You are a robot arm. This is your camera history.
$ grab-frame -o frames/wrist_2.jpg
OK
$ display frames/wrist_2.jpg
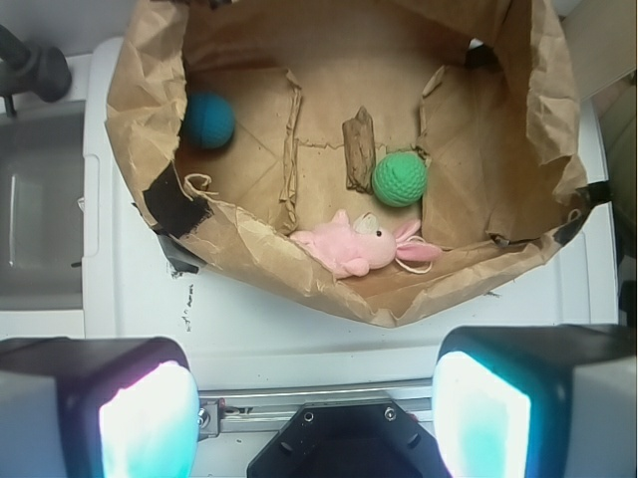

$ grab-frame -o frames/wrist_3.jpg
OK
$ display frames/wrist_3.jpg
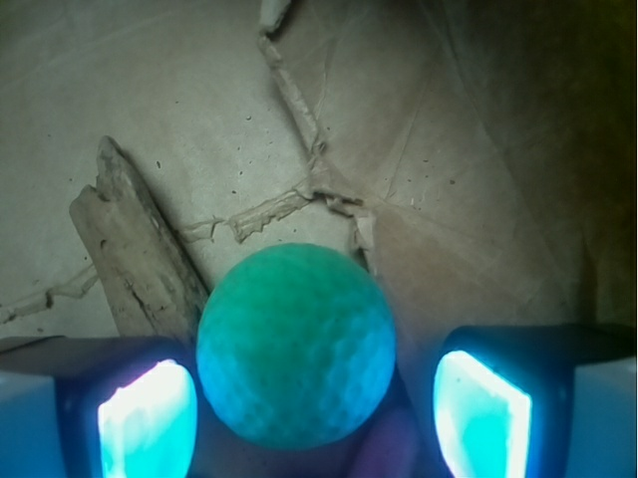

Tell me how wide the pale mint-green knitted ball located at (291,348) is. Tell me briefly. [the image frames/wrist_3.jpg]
The true width of the pale mint-green knitted ball located at (291,348) is 3.7 centimeters.
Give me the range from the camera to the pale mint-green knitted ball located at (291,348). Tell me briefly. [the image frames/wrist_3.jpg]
The pale mint-green knitted ball located at (291,348) sits 5.3 centimeters from the camera.
